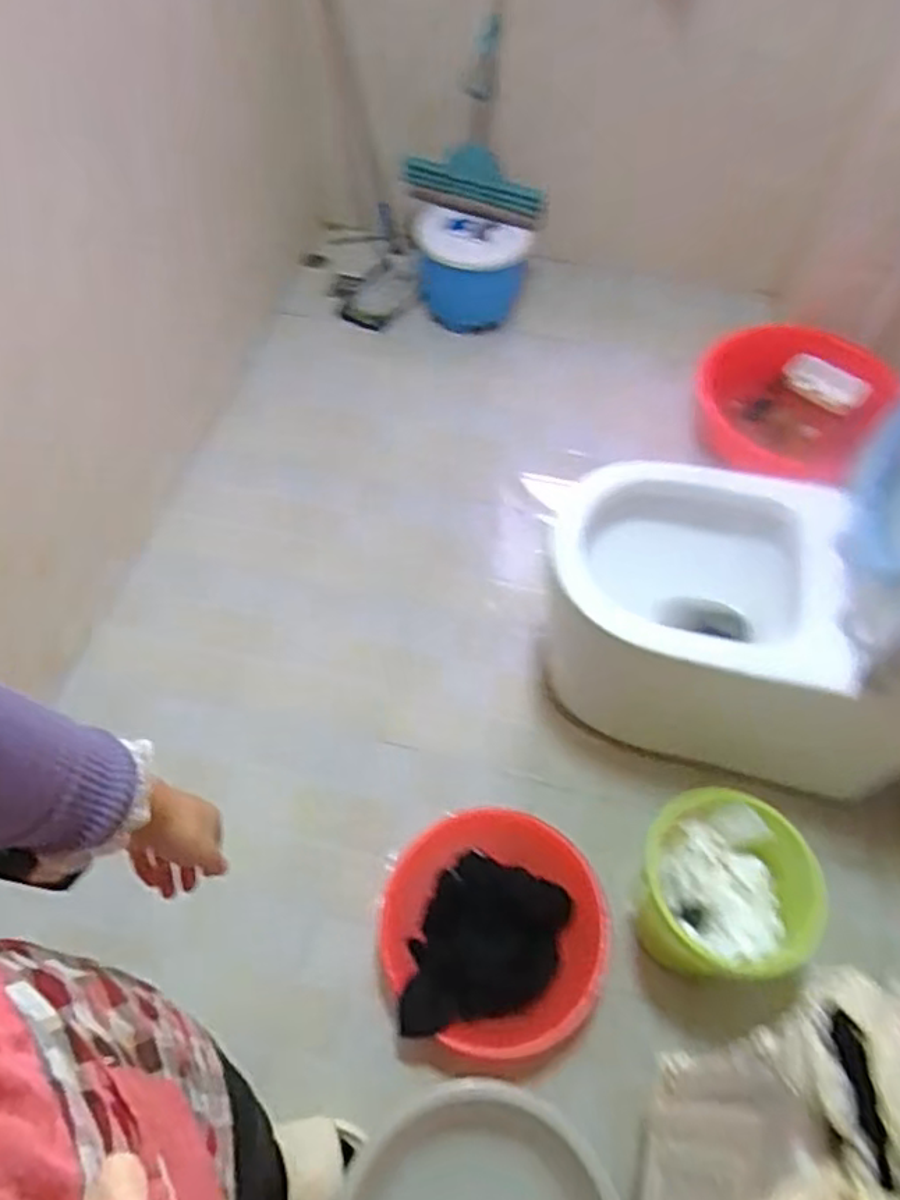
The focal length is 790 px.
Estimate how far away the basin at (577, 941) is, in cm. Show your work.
Edges: (492, 807), (492, 1075)
Physical size ≈ 42.4 cm
Apparent size = 1075 - 807 = 268 px
Distance from the camera = focal length · physical size / apparent size = 790 · 42.4 / 268 = 125.0 cm
